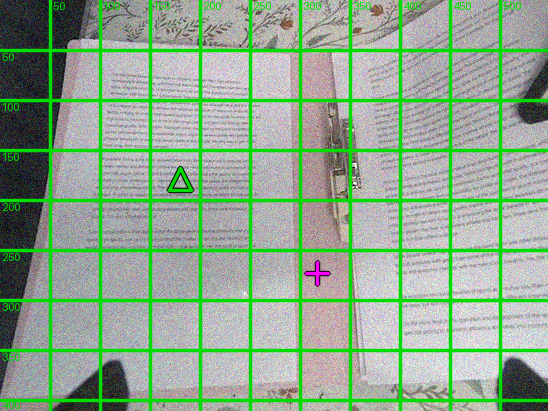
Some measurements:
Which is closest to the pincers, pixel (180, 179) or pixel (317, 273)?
Pixel (317, 273)
